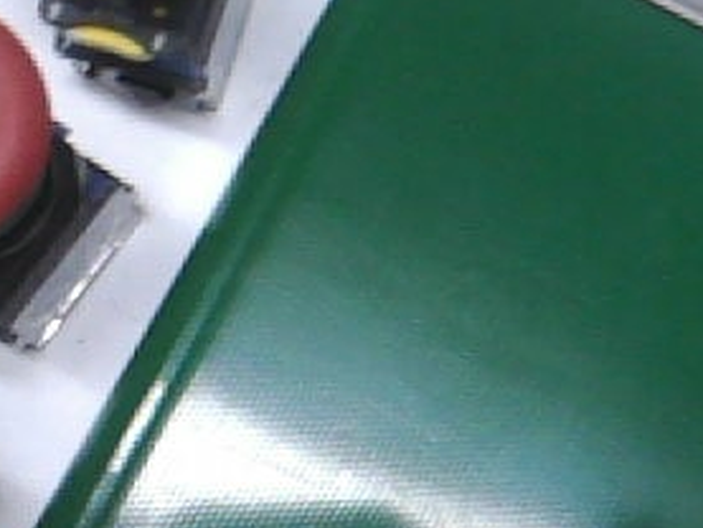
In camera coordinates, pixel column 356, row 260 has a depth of 7.3 inches.
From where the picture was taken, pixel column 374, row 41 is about 7.6 inches away.
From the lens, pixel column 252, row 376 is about 7.2 inches away.
